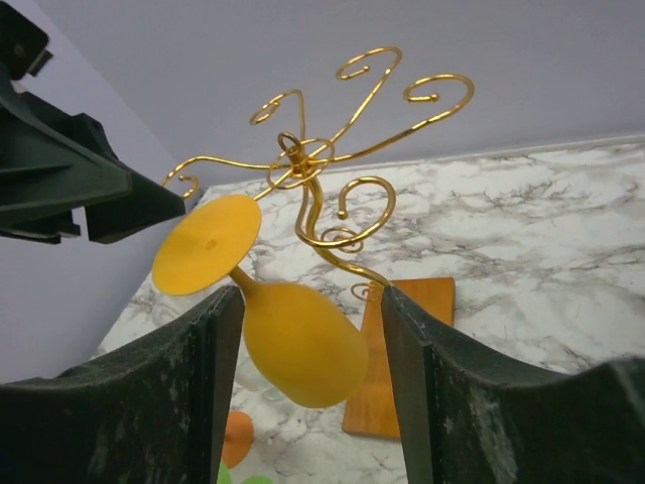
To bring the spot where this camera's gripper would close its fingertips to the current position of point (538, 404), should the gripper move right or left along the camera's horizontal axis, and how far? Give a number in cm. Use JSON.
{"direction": "right", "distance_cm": 3.0}

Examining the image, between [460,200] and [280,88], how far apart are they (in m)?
0.390

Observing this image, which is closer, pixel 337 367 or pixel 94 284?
pixel 337 367

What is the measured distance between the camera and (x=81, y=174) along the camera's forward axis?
0.709ft

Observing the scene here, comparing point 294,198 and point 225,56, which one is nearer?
point 225,56

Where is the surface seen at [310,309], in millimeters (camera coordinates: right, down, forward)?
(-10, 44, 270)

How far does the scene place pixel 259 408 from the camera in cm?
55.0

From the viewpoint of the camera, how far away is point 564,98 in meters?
0.592

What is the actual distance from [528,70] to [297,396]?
0.566 metres

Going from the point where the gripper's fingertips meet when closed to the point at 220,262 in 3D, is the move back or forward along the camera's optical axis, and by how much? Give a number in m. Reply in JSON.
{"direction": "forward", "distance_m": 0.065}

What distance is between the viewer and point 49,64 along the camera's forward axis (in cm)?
77.5

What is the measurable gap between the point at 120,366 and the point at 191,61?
0.811 metres

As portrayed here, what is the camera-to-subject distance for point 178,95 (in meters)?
0.843

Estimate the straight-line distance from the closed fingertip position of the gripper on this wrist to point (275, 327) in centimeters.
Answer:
11.9

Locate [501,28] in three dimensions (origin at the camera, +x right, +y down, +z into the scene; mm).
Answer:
(245, -302, 545)

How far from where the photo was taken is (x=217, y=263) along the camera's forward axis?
0.216 m

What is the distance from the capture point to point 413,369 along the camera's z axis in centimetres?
9.5

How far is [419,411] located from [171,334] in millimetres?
61

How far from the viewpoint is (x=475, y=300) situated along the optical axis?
0.520 meters

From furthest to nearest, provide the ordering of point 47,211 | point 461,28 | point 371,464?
point 461,28
point 371,464
point 47,211

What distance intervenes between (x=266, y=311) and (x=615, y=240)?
0.469 meters

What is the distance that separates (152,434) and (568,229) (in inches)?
23.09

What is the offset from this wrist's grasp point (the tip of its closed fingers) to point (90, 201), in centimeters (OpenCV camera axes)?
(-12.4, -4.4, 6.7)

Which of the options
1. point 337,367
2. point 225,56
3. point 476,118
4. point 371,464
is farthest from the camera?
point 225,56

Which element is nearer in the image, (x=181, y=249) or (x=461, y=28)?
(x=181, y=249)

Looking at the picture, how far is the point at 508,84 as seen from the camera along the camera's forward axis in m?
0.603

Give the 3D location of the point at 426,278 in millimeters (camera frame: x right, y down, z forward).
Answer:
(141, 47, 551)
